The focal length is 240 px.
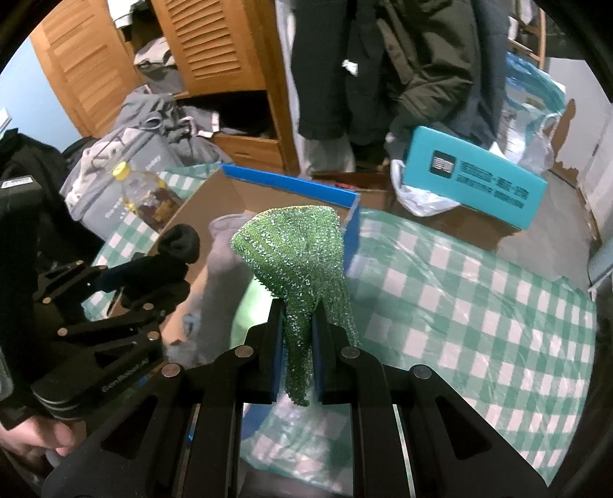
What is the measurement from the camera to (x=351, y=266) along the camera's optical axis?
328 millimetres

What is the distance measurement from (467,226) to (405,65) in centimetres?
41.3

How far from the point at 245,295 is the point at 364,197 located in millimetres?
529

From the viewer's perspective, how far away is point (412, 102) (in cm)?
35.4

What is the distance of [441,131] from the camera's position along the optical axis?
1.211ft

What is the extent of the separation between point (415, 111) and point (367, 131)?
155mm

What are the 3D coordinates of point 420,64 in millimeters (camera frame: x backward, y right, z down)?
(-358, 280, -414)

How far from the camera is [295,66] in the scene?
1.423 feet

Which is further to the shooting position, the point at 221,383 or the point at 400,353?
the point at 400,353

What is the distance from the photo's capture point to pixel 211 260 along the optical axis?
1.011 feet

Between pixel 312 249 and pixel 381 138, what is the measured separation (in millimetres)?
518

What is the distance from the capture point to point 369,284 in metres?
0.312

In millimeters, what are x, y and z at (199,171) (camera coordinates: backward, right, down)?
(-615, -279, -219)

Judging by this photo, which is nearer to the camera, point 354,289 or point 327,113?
point 354,289

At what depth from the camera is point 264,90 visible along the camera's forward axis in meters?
0.612

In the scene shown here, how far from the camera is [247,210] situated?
1.415 feet

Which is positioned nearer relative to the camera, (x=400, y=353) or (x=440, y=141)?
(x=400, y=353)

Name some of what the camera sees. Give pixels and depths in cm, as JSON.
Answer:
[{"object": "green sparkly cloth", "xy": [295, 249], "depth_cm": 12.6}, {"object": "checked tablecloth", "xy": [479, 307], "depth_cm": 27.2}, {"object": "box", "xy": [291, 182], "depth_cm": 29.2}]
